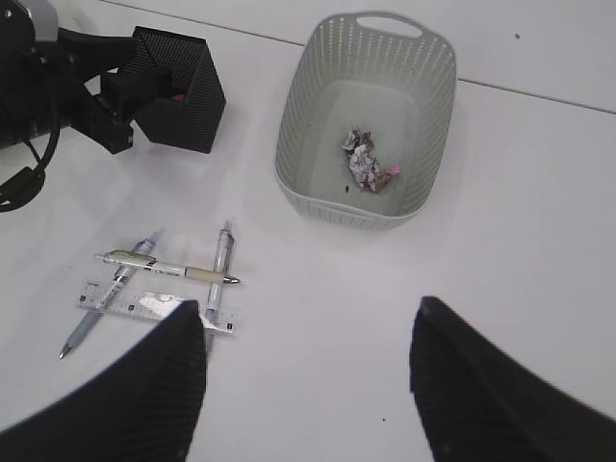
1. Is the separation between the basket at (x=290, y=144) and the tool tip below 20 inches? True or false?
True.
